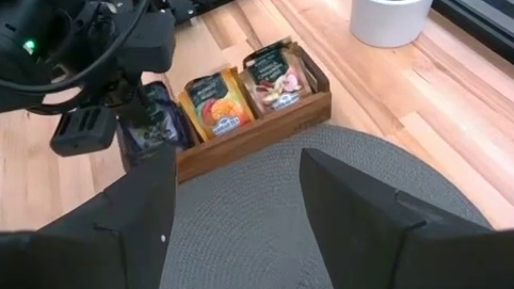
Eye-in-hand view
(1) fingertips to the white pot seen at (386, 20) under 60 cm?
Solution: yes
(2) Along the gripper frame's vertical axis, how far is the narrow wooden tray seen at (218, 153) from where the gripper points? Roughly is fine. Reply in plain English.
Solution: Move the gripper 14 cm down.
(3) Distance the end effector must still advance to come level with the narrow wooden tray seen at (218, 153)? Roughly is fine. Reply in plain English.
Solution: Approx. 26 cm.
